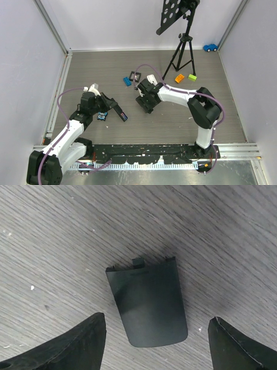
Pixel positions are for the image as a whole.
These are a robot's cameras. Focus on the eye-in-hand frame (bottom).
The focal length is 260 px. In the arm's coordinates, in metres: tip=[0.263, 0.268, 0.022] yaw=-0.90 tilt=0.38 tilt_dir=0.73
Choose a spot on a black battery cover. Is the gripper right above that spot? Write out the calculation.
Black battery cover: at (149, 303)
Where the gripper would land: (156, 314)
Offset right in the picture: about -0.005 m
Offset up in the picture: about 0.009 m
Picture right, in the arm's axes = (cos(yaw), sin(yaw)) = (cos(-0.90), sin(-0.90)) = (0.622, -0.783)
Picture up, in the arm's axes = (-sin(yaw), cos(yaw)) = (0.783, 0.622)
Move = offset right * picture right + offset up * picture up = -0.005 * (0.622, -0.783) + 0.009 * (0.783, 0.622) = (0.004, 0.010) m
Goal = tip + move = (0.263, 0.268) + (0.004, 0.010) = (0.267, 0.278) m
Distance to move = sqrt(0.004^2 + 0.010^2) = 0.011 m
Lined up (within 0.02 m)? 0.011 < 0.02, so yes
